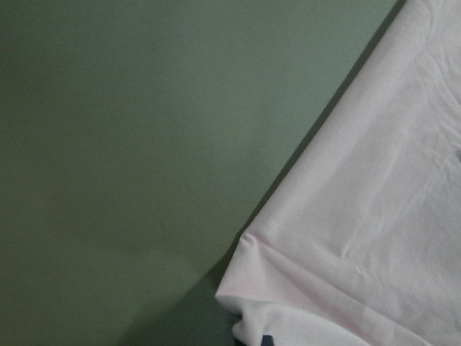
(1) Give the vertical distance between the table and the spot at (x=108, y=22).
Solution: around 0.0 in
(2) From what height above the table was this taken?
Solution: around 8.4 in
